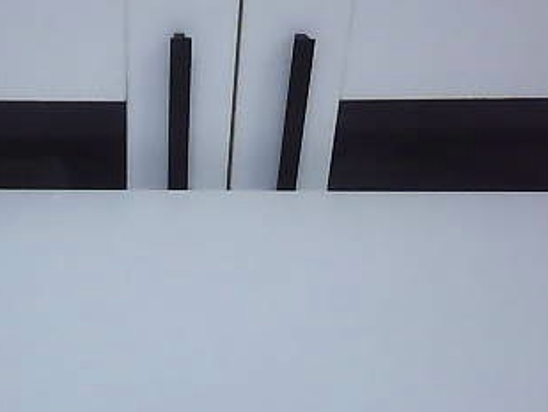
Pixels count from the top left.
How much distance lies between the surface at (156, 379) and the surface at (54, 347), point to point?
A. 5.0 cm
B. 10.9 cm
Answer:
A
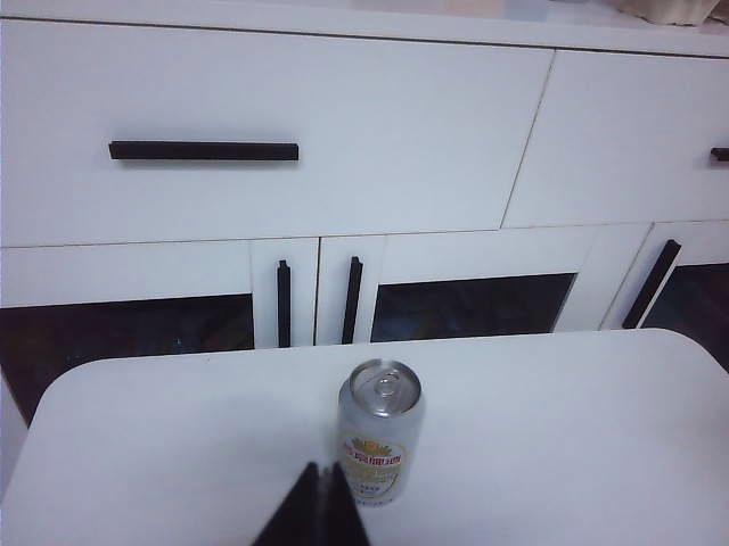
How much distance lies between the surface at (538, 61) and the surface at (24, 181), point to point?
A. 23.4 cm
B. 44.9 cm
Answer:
B
